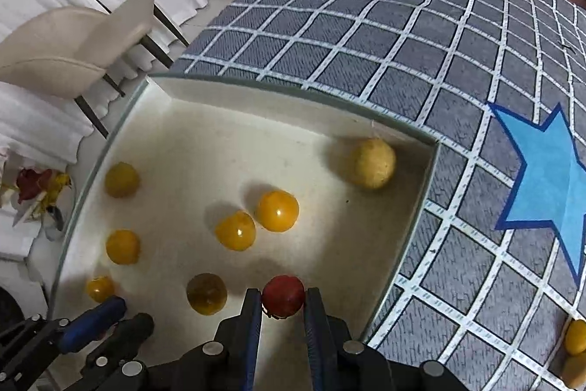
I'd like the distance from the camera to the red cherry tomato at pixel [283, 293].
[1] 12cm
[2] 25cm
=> 1
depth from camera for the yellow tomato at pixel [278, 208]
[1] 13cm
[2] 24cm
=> 1
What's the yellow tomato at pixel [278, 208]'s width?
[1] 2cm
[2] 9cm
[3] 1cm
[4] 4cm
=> 1
